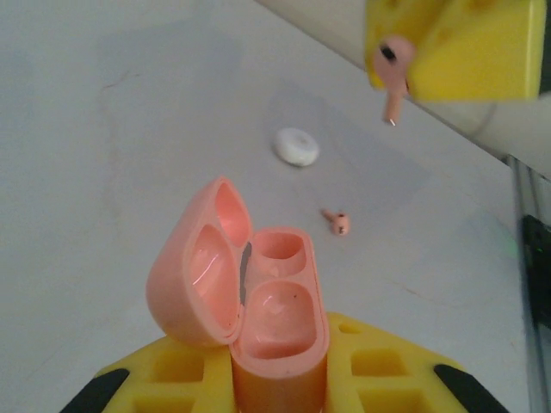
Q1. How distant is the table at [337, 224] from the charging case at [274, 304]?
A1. 23.8 centimetres

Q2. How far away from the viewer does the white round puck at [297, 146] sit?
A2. 35.7 centimetres

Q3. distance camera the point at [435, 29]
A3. 10.8 centimetres

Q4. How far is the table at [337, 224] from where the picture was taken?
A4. 31.4 centimetres

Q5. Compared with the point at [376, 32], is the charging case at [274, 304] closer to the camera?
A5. yes

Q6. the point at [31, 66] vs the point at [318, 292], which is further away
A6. the point at [31, 66]

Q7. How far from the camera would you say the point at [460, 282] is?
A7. 34.2 centimetres

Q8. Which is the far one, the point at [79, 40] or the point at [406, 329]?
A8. the point at [79, 40]

